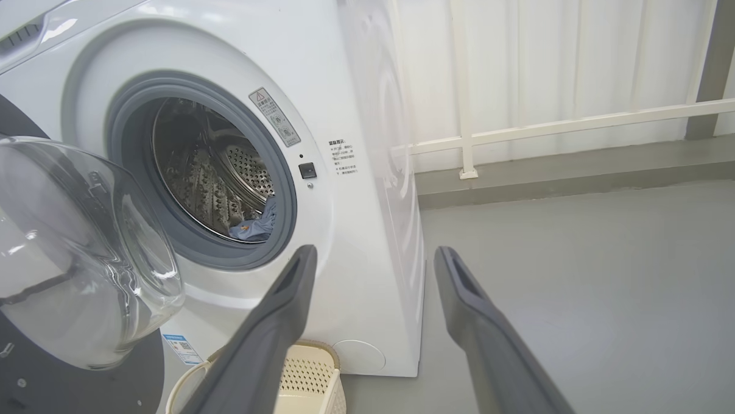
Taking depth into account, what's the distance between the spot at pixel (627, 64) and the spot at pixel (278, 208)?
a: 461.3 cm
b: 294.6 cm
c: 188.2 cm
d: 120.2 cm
d: 120.2 cm
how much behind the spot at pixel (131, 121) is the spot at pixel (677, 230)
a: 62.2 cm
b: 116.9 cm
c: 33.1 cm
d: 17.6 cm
c: 33.1 cm
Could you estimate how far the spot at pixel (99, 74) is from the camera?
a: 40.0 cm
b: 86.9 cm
a: 40.0 cm
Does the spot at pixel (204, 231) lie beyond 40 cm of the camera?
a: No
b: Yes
b: Yes
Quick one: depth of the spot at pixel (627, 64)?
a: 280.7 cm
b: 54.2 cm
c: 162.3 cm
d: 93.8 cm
d: 93.8 cm
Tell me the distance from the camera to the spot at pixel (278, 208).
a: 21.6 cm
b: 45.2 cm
b: 45.2 cm
